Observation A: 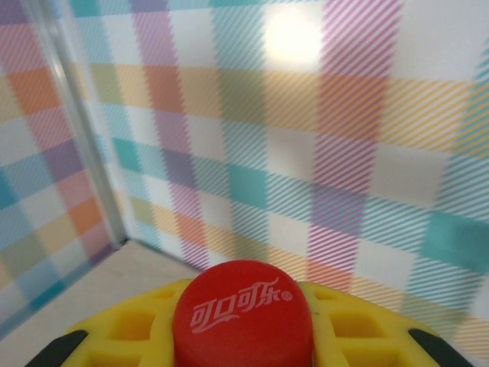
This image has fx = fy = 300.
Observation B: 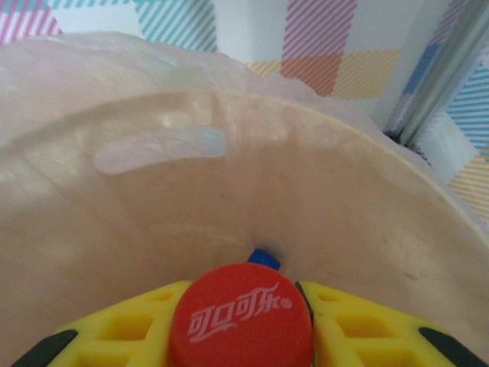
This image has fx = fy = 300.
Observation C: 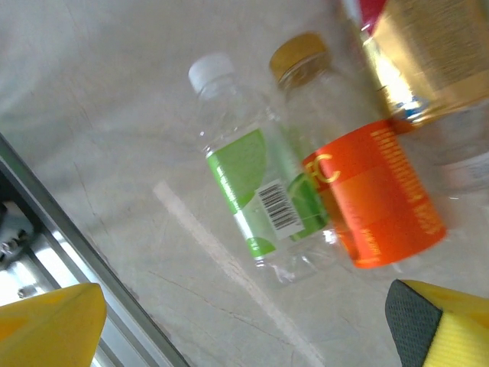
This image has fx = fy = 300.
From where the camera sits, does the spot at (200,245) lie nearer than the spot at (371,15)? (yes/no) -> no
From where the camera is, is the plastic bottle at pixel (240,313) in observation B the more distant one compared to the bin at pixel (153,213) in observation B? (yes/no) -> no
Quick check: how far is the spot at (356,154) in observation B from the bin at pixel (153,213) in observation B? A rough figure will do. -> Looks like 159 mm.
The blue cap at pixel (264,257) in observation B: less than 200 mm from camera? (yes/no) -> no
